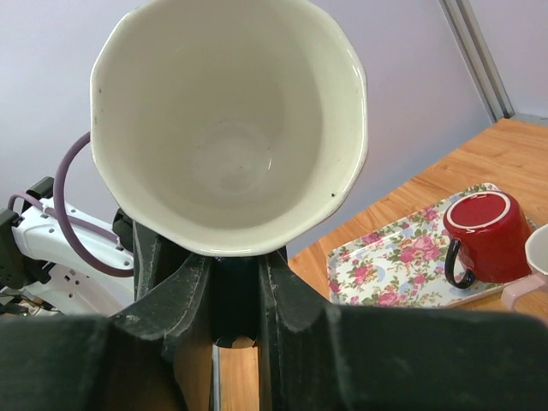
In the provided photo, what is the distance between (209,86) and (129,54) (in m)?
0.031

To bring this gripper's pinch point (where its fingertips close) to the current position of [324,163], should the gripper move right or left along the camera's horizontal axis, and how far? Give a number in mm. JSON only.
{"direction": "right", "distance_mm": 38}

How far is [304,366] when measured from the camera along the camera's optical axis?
0.051 meters

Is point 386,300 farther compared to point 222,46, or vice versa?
point 386,300

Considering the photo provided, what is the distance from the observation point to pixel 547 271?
1.193 feet

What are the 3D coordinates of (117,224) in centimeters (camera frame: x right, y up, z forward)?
(-14.3, -1.8, 32.3)

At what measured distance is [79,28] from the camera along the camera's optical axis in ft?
2.082

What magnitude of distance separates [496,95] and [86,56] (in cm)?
80.8

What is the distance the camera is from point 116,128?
10.7cm

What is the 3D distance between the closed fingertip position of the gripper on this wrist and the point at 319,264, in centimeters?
60.5

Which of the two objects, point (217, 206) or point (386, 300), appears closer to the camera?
point (217, 206)

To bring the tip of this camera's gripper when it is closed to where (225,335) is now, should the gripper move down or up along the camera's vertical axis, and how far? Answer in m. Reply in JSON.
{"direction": "down", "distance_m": 0.025}

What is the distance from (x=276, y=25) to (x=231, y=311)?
0.301ft

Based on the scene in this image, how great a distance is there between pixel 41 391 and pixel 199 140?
117 mm

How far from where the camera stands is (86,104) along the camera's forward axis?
2.245ft

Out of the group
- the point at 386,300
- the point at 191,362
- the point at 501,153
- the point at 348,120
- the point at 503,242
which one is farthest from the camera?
the point at 501,153

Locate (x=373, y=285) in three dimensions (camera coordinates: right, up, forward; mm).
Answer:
(156, -127, 603)

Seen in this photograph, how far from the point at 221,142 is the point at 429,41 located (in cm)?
74.3

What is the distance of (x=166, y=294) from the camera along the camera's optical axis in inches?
3.35

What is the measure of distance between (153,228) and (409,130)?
2.570 feet

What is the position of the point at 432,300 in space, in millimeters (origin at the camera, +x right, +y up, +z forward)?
(213, -128, 520)

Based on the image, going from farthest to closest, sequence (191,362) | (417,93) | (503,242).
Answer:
1. (417,93)
2. (503,242)
3. (191,362)

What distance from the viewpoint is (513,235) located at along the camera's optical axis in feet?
1.493

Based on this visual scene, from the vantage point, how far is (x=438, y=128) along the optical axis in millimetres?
809

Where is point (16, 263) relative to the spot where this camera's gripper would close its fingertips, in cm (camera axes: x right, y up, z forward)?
(-27.2, -4.9, 24.1)

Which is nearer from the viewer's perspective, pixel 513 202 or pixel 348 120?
pixel 348 120

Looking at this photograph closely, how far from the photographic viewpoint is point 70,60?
25.62 inches
